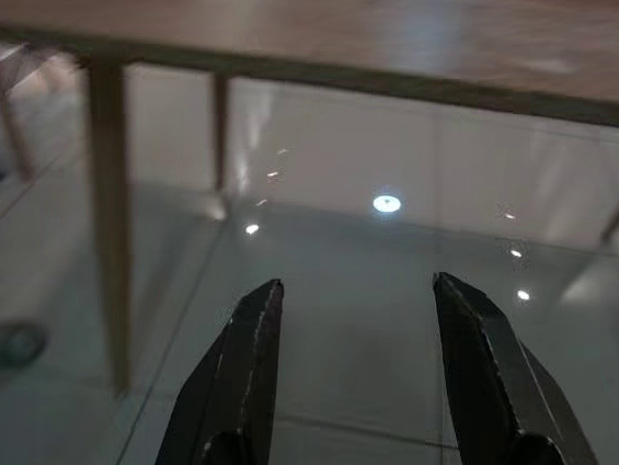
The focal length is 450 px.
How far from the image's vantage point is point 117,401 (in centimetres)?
79.8

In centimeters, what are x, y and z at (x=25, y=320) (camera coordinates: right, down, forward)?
(-55.1, 17.2, 87.7)

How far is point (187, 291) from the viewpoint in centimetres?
91.1

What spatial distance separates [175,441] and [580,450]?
59mm

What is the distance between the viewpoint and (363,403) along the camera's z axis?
0.798 m

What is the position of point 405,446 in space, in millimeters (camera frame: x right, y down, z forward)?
(169, 377, 772)

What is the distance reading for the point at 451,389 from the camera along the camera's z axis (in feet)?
0.297

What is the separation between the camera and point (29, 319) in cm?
87.8

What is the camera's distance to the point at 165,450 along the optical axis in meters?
0.069

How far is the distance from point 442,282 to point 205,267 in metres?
0.888

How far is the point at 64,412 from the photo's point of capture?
795mm

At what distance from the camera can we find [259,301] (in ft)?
0.315

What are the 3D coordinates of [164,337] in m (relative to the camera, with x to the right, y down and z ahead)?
(-0.275, 0.199, 0.853)

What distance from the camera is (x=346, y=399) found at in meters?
0.801

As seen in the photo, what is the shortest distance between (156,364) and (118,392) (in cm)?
7.6

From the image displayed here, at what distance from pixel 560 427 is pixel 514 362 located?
1.3 centimetres
